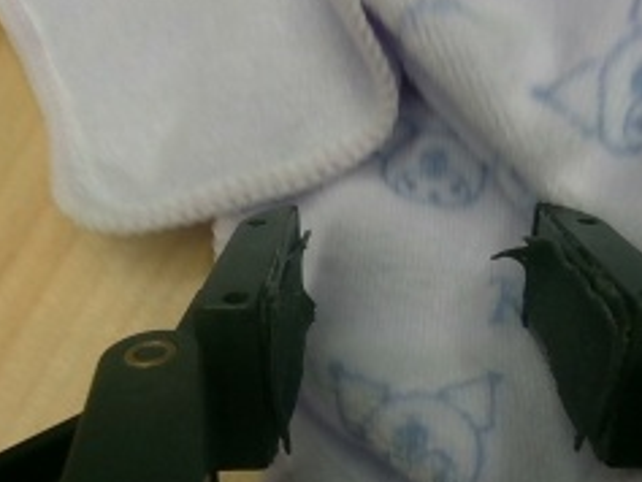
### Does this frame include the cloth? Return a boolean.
True

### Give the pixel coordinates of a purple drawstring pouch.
This photo doesn't show any purple drawstring pouch.

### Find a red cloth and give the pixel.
I can't see the red cloth here.

